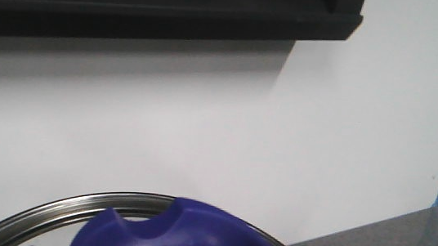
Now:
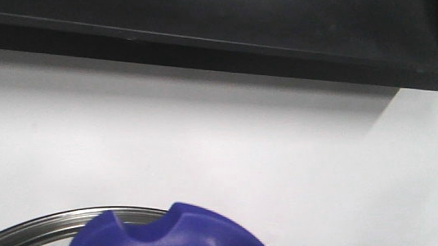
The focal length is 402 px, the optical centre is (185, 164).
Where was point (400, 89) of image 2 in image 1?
[296, 42]
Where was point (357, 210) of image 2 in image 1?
[274, 170]
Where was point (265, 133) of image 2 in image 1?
[163, 102]
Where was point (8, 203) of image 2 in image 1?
out of view
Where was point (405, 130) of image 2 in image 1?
[308, 84]
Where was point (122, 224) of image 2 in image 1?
moved
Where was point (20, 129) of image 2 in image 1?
out of view
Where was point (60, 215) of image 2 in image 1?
moved
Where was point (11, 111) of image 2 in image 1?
out of view
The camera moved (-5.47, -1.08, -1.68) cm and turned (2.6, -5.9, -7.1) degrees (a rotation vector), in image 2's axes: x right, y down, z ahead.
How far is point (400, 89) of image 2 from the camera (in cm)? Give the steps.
Same point in image 1: (296, 42)
Lens distortion: small
With the camera's turn undone = (296, 42) rotated by (-2.6, 5.9, 7.1) degrees = (354, 75)
Disparity in x = 354 − 400 = -46 px
Pixels from centre = 354 − 185 = 169 px
Depth = (focal length × move right − pixels from centre × move ahead) / disparity = (402 × (-5.47) − 169 × (-1.68)) / (-46) = (-2198.94 − (-283.92)) / (-46) = -1915.02 / (-46) = 41.6 cm
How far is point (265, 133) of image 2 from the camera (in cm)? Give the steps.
Same point in image 1: (163, 102)
Lens distortion: small
With the camera's turn undone = (163, 102) rotated by (-2.6, 5.9, 7.1) degrees = (211, 121)
Disparity in x = 211 − 265 = -54 px
Pixels from centre = 211 − 185 = 26 px
Depth = (focal length × move right − pixels from centre × move ahead) / disparity = (402 × (-5.47) − 26 × (-1.68)) / (-54) = (-2198.94 − (-43.68)) / (-54) = -2155.26 / (-54) = 39.9 cm
